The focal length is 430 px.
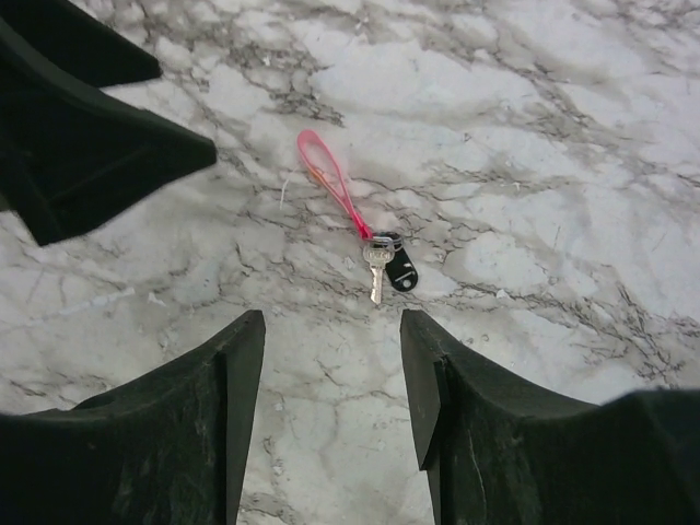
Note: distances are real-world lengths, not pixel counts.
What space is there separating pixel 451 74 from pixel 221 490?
1.198 ft

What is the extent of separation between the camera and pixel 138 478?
0.061 meters

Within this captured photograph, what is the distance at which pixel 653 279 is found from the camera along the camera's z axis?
0.340m

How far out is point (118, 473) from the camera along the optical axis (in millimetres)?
56

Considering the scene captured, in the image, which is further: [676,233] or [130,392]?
[676,233]

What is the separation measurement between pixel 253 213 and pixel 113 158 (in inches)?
6.91

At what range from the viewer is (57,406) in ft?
1.082

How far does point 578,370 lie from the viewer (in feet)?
1.082

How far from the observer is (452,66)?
0.371 metres

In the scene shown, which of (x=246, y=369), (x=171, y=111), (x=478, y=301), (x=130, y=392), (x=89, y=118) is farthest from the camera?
(x=171, y=111)

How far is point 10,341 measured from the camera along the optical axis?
0.338 m

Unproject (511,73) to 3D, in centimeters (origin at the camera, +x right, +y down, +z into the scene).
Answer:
(13.8, -16.5, 36.9)

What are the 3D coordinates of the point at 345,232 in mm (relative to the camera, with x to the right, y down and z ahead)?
(-6, -26, 349)

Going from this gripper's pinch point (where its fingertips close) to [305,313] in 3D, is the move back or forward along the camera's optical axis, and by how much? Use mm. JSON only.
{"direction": "forward", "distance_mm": 190}

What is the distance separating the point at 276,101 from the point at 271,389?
9.40 inches

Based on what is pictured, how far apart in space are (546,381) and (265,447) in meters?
0.220

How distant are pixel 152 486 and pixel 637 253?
38.3 cm

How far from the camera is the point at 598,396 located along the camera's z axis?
326mm

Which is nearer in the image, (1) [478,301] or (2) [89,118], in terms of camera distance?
(2) [89,118]

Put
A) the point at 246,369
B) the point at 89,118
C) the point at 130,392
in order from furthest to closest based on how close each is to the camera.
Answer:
the point at 89,118
the point at 246,369
the point at 130,392

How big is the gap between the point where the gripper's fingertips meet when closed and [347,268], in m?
0.195

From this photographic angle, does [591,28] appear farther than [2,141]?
Yes

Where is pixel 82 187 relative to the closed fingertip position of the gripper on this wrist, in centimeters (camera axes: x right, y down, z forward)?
(-10.5, -5.0, 2.7)

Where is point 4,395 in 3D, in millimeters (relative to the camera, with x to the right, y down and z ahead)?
(-270, 102, 331)

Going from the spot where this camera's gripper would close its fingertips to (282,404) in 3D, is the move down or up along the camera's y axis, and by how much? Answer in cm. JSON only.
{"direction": "down", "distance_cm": 8.8}

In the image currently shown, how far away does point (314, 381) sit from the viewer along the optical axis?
331 mm

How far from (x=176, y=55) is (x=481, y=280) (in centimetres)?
32.6
